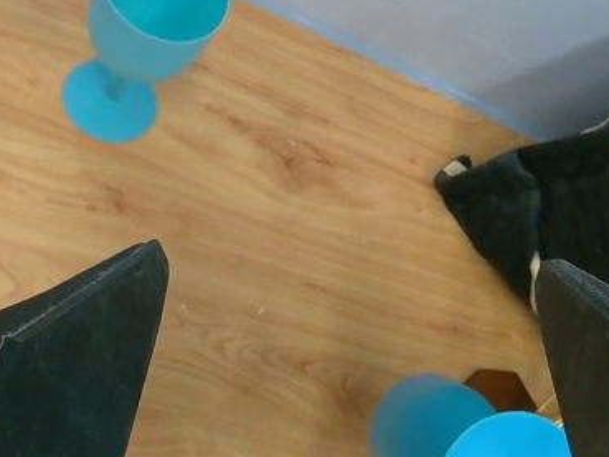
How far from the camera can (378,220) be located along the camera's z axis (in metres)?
0.62

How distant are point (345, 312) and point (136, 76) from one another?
27.3 cm

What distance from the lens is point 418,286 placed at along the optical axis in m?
0.62

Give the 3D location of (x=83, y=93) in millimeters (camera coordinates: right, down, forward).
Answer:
(-177, -109, 525)

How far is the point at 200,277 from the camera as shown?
527 mm

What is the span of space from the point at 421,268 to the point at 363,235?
0.07 m

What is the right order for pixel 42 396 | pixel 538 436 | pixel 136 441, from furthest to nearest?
pixel 136 441
pixel 538 436
pixel 42 396

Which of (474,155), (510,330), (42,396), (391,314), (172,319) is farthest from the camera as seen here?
(474,155)

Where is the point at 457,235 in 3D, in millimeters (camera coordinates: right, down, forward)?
(160, 7, 663)

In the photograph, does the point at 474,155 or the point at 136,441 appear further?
the point at 474,155

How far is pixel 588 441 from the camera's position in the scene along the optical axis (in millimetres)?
115

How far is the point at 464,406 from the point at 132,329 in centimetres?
28.5

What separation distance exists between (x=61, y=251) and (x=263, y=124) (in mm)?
210

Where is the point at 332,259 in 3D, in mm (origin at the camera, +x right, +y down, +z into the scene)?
(26, 28, 587)

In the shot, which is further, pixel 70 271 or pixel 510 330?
pixel 510 330

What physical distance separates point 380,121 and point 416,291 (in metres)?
0.18

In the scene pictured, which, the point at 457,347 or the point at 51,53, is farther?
the point at 457,347

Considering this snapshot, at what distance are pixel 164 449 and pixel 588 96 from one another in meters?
0.56

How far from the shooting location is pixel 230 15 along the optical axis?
24.15 inches

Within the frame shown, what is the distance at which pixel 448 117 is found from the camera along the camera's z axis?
70.7 centimetres

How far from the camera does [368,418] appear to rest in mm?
558

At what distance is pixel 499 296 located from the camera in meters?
0.66

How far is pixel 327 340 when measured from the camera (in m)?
0.56
